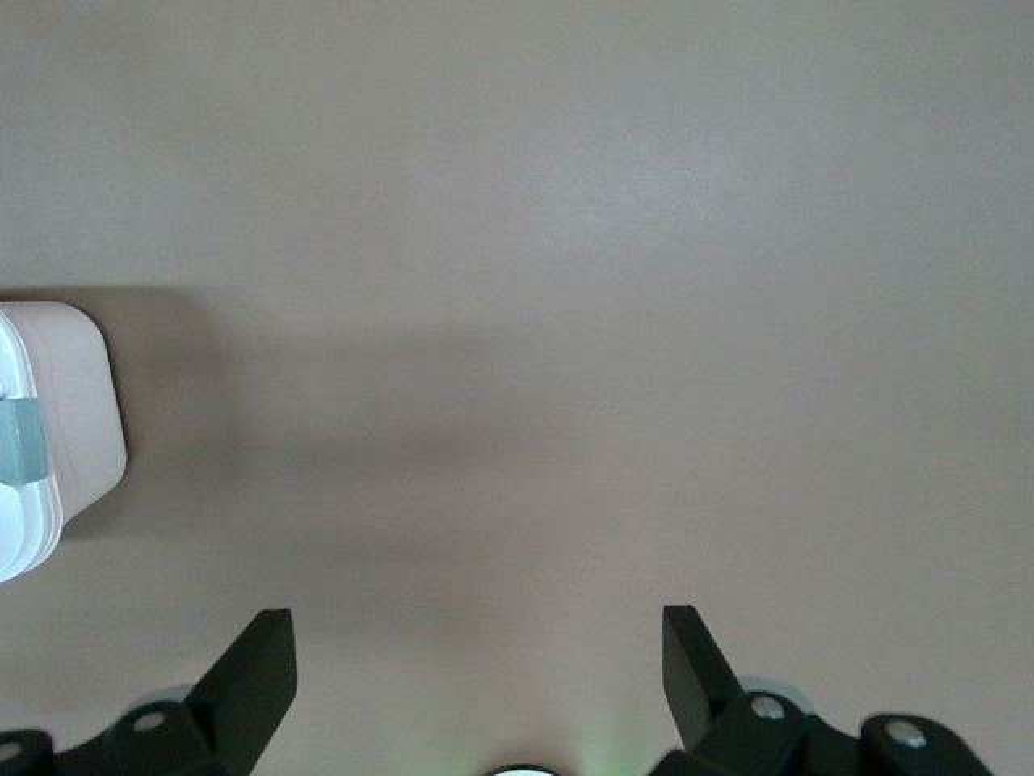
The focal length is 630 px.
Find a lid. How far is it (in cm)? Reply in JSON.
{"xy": [26, 516], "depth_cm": 48.6}
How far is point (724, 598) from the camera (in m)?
0.654
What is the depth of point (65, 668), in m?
0.689
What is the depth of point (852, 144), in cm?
55.7
